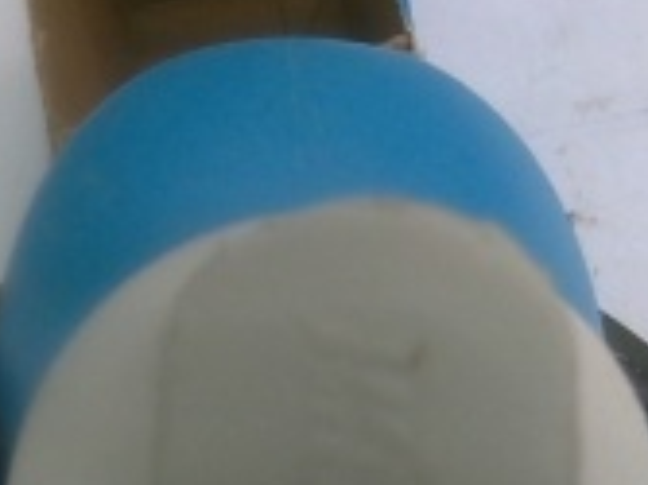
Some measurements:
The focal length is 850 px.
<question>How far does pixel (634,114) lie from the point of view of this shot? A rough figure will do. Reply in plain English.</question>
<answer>Pixel (634,114) is at a depth of 0.39 meters.</answer>
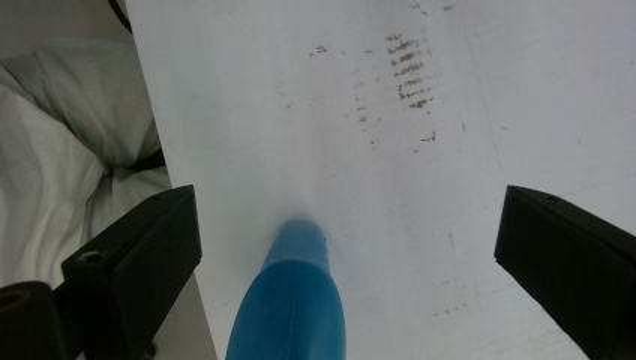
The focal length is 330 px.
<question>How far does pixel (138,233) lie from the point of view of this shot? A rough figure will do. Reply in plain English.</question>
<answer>Pixel (138,233) is at a depth of 0.07 meters.</answer>
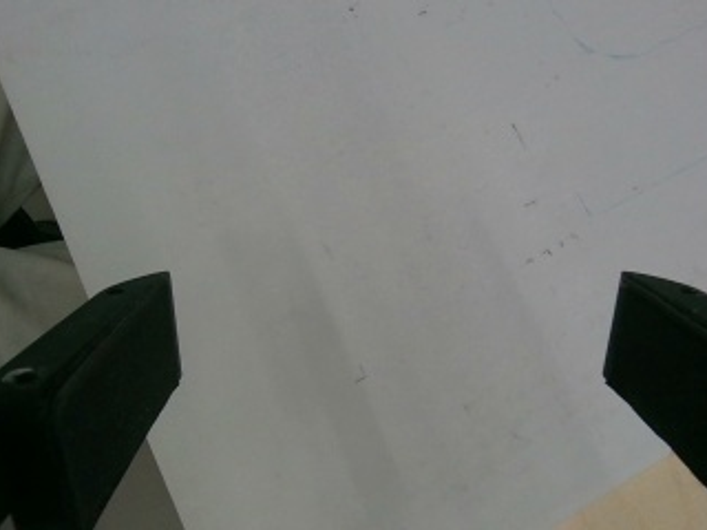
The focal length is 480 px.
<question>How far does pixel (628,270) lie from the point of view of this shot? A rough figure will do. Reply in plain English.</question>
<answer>Pixel (628,270) is at a depth of 0.26 meters.</answer>
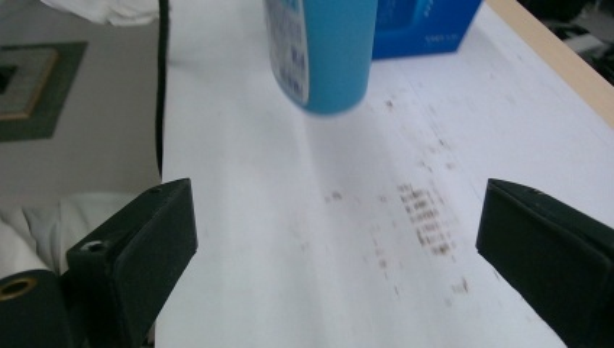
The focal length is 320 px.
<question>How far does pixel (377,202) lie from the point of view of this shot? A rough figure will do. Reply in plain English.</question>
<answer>Pixel (377,202) is at a depth of 0.30 meters.</answer>
